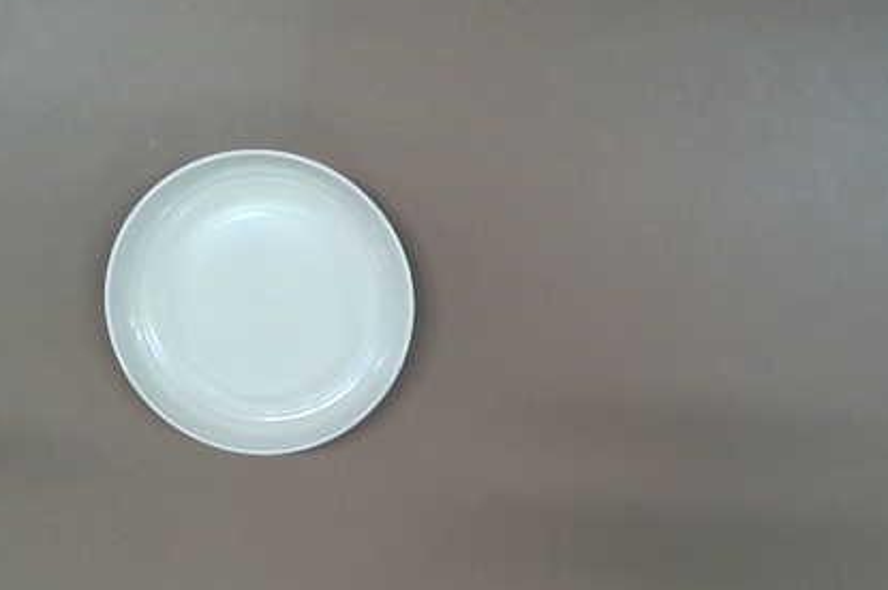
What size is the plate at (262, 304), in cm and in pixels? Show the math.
Actual span ≈ 20.0 cm
Edges: (105, 302), (414, 302)
Span in the image = 414 - 105 = 309 px
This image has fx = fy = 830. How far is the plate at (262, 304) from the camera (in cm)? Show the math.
Depth = focal length * actual span / span in the image = 830 * 20.0 / 309 = 53.7 cm
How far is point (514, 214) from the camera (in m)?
0.55
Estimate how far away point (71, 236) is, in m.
0.55
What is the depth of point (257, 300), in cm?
55.3
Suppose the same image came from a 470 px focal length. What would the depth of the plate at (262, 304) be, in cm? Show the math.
Depth = focal length * actual span / span in the image = 470 * 20.0 / 309 = 30.4 cm
